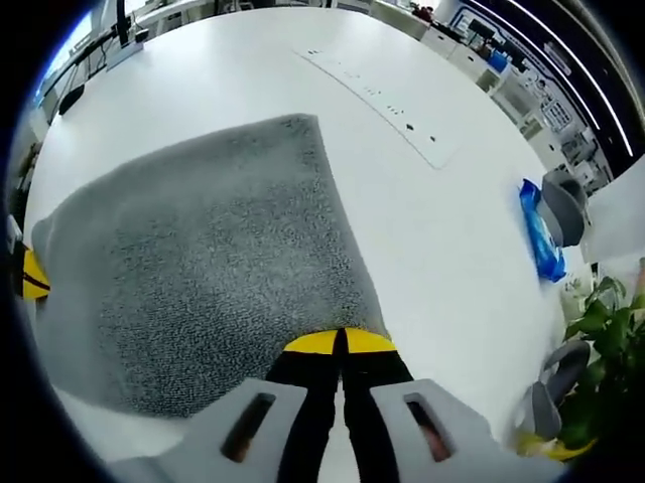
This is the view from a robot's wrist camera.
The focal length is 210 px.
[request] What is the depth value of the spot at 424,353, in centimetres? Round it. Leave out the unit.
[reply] 13
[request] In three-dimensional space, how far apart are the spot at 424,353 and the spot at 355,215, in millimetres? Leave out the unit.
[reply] 117
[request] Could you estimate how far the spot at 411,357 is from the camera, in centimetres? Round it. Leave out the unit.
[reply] 13
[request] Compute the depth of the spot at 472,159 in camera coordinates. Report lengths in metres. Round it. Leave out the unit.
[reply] 0.23
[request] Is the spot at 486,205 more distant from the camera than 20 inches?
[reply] No
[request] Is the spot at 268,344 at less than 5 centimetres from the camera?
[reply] No
